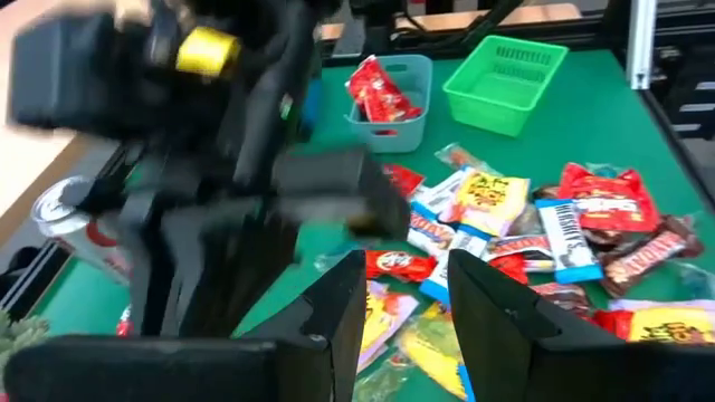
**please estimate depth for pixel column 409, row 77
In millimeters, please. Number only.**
535

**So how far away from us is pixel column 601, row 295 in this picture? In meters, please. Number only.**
0.321

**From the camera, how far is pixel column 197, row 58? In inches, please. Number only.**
5.2

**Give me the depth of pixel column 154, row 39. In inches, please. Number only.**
4.8

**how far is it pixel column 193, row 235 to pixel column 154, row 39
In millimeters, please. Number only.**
70

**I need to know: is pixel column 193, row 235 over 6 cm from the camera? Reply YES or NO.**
YES

